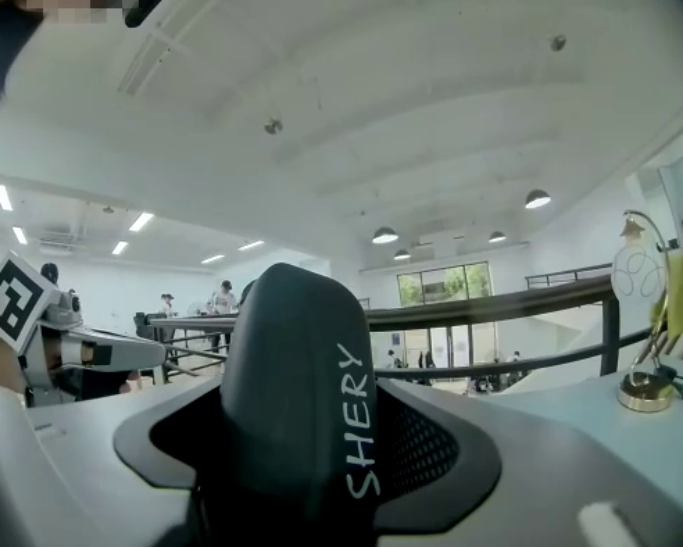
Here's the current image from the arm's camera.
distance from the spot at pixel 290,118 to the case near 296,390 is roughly three hundred thirty-five centimetres
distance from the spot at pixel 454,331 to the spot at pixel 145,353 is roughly seven hundred fifty centimetres
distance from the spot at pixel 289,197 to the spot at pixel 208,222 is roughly one hundred seventy-six centimetres
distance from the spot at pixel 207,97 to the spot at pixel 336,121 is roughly one hundred seventy-nine centimetres
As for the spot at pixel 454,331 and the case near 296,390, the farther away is the spot at pixel 454,331.
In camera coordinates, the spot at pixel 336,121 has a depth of two hundred seventy centimetres.
